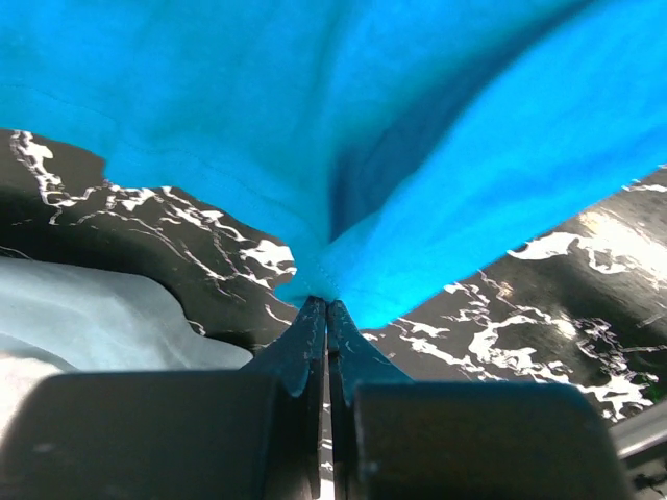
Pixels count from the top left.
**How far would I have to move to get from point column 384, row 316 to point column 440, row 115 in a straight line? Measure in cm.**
Roughly 10.1 cm in a straight line.

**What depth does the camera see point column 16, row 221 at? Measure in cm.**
It's 22.0 cm away.

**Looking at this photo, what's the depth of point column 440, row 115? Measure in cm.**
About 15.7 cm.

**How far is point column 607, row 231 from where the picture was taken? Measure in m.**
Point column 607, row 231 sits about 0.206 m away.

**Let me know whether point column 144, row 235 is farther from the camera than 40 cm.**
No.

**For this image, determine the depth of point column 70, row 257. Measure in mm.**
I'd estimate 235 mm.

